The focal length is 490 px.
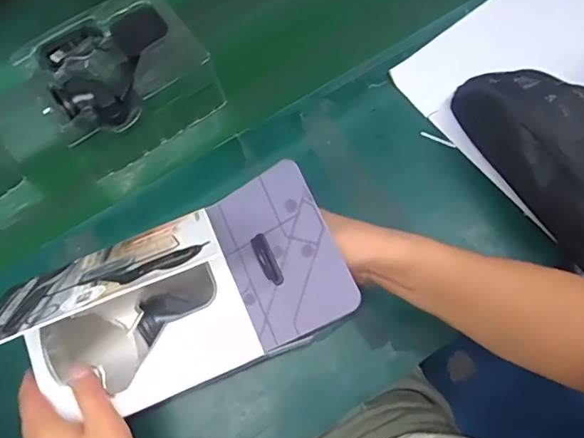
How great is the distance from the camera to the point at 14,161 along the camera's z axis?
2.001 feet

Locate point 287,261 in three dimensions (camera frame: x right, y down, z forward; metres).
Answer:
(-0.005, 0.038, 0.442)

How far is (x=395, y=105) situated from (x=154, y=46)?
0.300 meters

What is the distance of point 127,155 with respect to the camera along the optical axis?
23.95 inches

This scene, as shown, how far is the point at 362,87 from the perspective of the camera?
63.4 cm

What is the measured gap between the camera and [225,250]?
46.6cm

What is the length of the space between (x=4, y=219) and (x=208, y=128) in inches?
10.99

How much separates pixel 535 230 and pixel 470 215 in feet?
0.238

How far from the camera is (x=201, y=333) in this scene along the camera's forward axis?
45.4 centimetres

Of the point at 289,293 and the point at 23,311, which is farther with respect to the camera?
the point at 289,293

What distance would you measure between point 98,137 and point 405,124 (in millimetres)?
376

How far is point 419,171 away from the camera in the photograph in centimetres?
61.0

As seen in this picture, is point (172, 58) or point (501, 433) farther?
point (501, 433)

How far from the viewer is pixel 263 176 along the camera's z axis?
1.509ft

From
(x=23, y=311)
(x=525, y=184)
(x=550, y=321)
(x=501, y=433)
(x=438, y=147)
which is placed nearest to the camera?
(x=23, y=311)

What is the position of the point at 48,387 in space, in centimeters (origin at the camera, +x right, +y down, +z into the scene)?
(-21.5, 14.8, 42.5)

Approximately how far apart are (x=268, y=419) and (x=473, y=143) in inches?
15.72

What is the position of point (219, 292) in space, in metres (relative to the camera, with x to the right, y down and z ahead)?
(-0.068, 0.069, 0.460)

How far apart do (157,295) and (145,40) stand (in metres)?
0.306

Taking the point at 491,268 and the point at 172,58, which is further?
the point at 172,58

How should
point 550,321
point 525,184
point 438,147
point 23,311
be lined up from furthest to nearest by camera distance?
point 438,147, point 525,184, point 550,321, point 23,311

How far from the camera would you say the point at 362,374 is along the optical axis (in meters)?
0.533

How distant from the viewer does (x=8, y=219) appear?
24.14 inches
